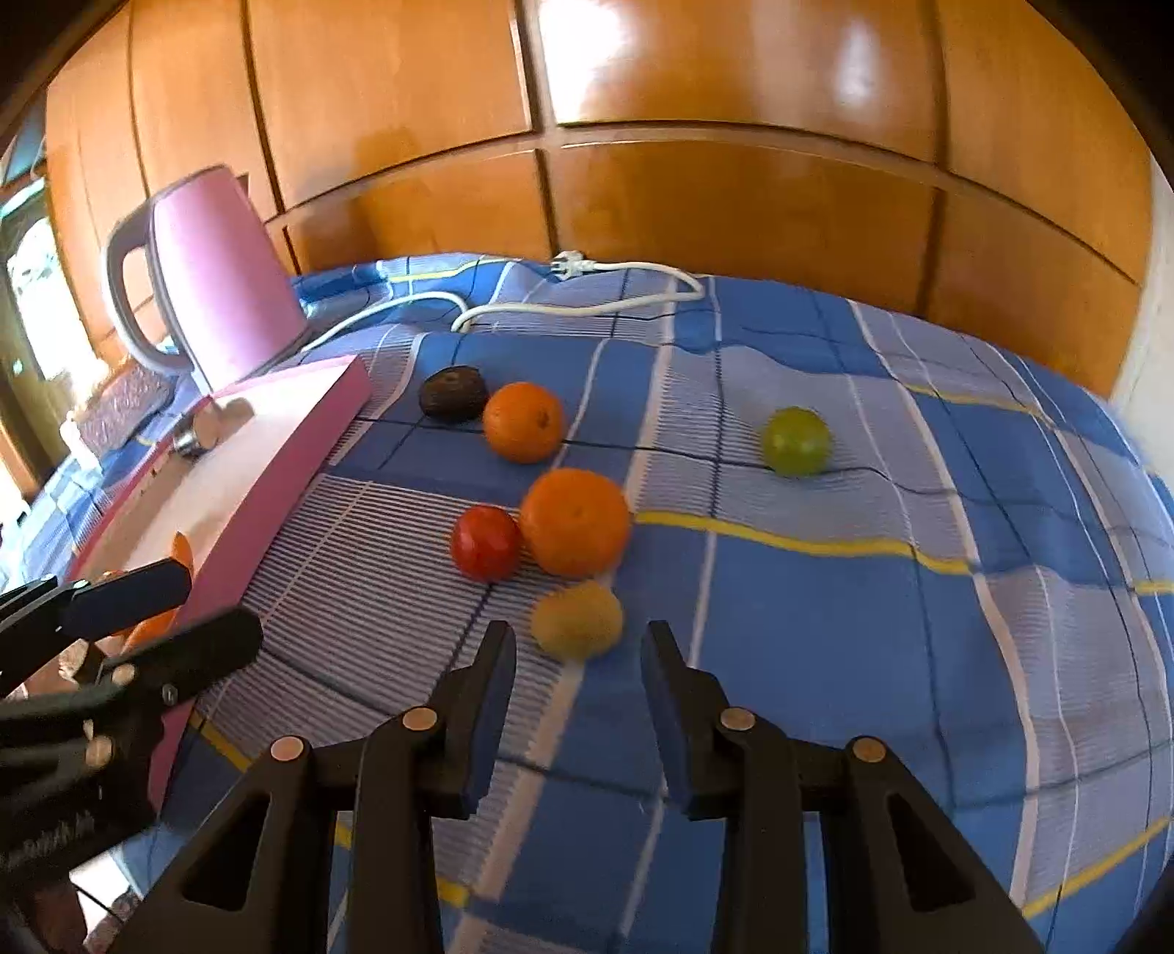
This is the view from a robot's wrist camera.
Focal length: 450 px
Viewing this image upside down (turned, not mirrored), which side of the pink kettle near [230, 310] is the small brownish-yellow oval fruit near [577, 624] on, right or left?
Left.

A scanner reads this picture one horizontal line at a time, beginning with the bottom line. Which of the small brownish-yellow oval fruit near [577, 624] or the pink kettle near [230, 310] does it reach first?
The small brownish-yellow oval fruit.

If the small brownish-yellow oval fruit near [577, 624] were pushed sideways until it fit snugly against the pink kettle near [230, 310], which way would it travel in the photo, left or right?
Left.

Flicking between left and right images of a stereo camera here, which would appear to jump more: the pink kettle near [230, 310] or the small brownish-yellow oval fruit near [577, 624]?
The small brownish-yellow oval fruit.

